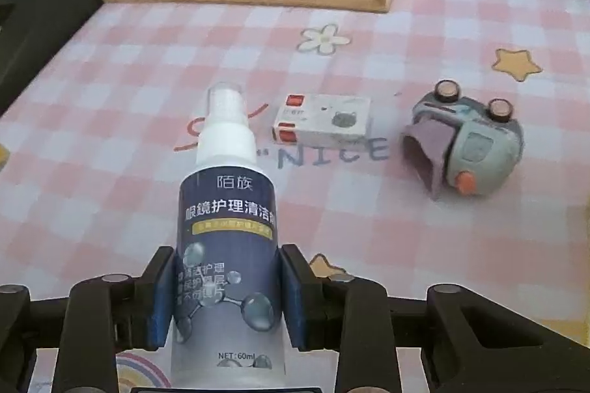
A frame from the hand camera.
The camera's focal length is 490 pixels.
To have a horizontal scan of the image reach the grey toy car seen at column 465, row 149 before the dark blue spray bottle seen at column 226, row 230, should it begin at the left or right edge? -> right
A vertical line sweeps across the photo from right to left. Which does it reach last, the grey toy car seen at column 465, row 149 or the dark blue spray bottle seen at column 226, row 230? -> the dark blue spray bottle
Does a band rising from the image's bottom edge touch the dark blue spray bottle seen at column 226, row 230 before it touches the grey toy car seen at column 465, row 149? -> yes
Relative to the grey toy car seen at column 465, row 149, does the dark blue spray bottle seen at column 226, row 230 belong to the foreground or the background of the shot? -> the foreground
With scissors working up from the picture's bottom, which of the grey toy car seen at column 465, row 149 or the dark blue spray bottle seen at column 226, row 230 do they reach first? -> the dark blue spray bottle
